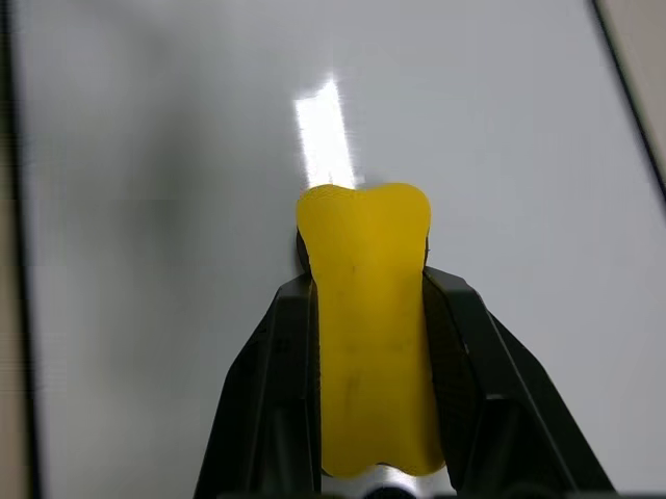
(1) distance from camera to the point at (434, 322)?
Options: 0.04 m | 0.08 m | 0.01 m | 0.02 m
Solution: 0.08 m
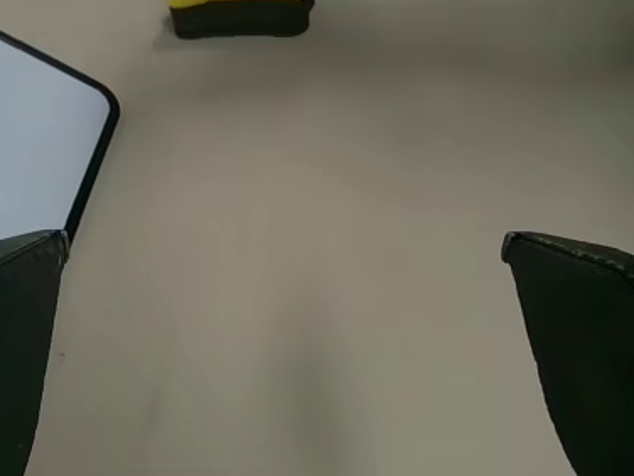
(2) distance from camera to the point at (552, 247)?
Options: 0.09 m | 0.07 m
Solution: 0.09 m
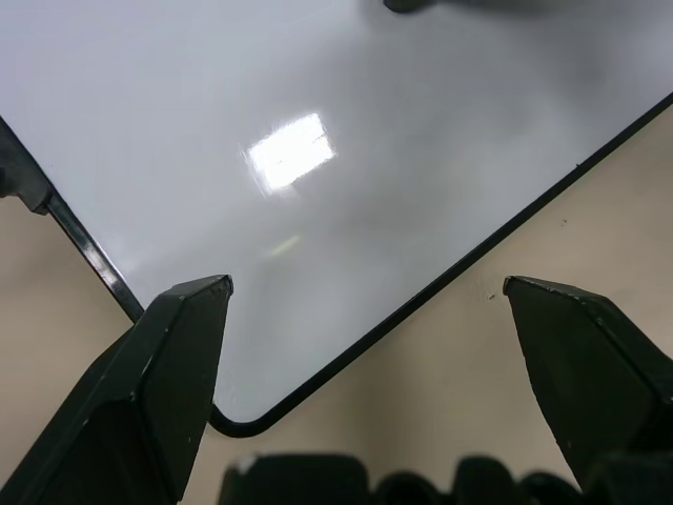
(3) distance from camera to the point at (616, 343)?
Options: 0.12 m | 0.07 m
Solution: 0.07 m
